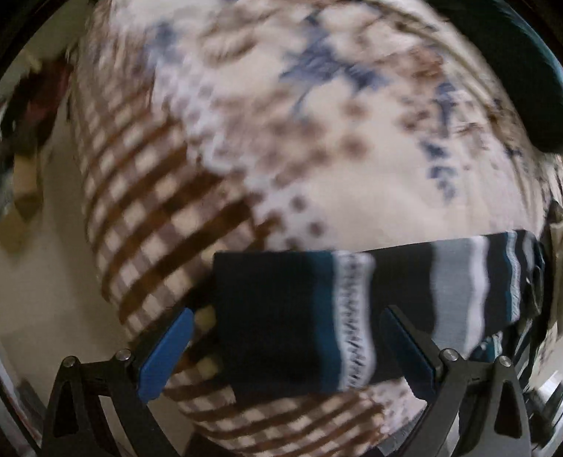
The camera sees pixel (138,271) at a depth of thirteen centimetres.
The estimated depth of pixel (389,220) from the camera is sixteen centimetres.
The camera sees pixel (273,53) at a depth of fifteen centimetres.
